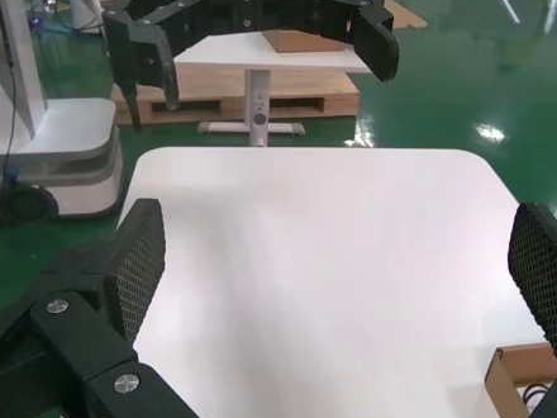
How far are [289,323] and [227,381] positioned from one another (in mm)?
96

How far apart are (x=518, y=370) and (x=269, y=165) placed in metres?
0.48

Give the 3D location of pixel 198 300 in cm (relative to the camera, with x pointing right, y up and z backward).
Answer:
(-9.2, -10.5, -64.7)

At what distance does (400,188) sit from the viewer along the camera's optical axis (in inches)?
32.23

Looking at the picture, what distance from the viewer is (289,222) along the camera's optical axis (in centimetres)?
75.7

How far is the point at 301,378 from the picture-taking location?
55.9 cm

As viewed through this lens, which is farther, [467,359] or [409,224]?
[409,224]

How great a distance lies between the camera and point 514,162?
2343 millimetres

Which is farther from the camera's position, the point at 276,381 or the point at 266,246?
the point at 266,246

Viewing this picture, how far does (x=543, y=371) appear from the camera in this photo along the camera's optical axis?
21.02 inches

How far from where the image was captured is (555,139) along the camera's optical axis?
248.8cm

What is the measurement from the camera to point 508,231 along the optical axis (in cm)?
73.0

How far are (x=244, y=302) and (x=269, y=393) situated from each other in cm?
12.4

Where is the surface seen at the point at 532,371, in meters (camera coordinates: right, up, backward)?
(0.247, -0.158, -0.530)

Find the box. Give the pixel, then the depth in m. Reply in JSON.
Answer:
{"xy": [522, 369], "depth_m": 0.525}

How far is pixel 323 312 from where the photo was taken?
62.7 cm

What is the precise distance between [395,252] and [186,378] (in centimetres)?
30.0
